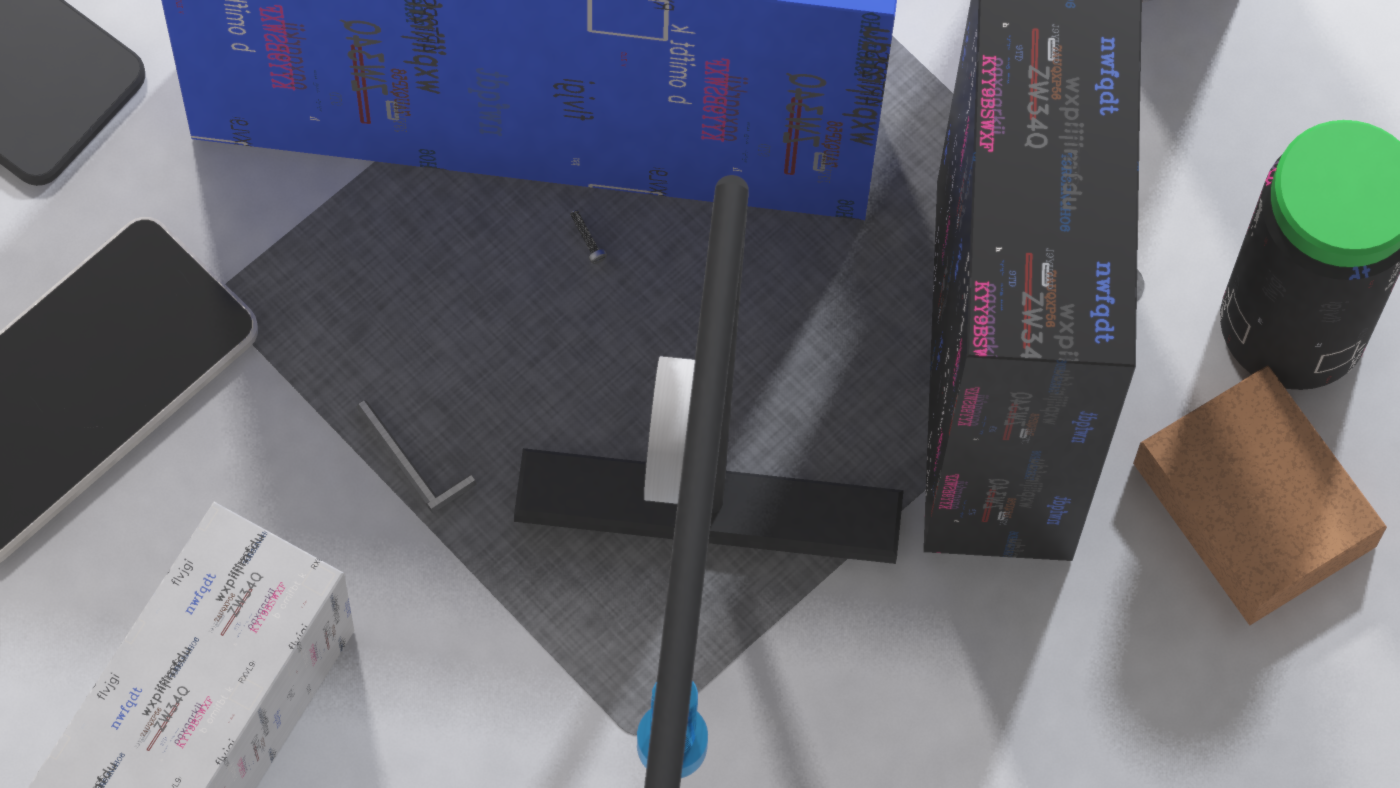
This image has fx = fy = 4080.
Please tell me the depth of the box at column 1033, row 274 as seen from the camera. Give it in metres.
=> 1.51
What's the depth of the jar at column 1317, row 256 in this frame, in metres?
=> 1.61
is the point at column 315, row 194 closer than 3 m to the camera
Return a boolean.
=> true
